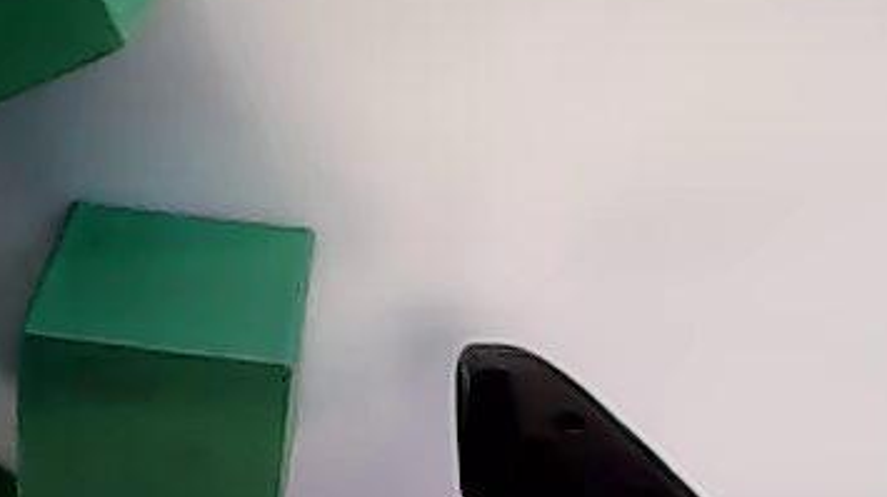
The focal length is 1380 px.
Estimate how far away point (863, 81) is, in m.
0.11
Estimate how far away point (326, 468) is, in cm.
13.1
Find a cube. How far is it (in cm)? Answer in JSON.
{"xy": [161, 353], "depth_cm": 9.9}
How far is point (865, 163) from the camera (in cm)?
11.4
